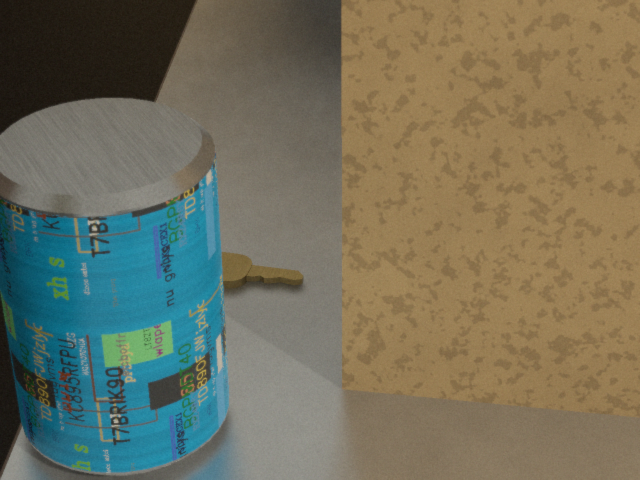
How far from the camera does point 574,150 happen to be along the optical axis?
0.438 m

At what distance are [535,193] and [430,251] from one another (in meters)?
0.042

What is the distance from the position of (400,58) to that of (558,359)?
0.126m

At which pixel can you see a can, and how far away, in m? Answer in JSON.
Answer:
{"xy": [113, 283], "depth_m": 0.419}

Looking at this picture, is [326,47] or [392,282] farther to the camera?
[326,47]

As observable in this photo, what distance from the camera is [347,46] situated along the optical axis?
432 mm

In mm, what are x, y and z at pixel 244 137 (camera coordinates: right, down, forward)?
(-37, -51, 674)

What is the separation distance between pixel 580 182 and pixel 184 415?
15.2cm

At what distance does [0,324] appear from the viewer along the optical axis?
2.065 meters

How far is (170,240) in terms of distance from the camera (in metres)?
0.421

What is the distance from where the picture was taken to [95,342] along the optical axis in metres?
0.430

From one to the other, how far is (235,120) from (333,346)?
0.650 ft

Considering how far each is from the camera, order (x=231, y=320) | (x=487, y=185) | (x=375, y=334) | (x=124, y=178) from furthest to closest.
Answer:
(x=231, y=320)
(x=375, y=334)
(x=487, y=185)
(x=124, y=178)

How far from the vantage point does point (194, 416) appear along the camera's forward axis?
461 mm

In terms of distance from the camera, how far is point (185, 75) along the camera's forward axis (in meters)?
0.736

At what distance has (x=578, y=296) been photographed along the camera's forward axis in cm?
46.6

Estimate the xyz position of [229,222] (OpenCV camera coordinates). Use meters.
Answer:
(-0.040, -0.008, 0.606)

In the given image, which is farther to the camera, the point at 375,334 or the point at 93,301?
the point at 375,334
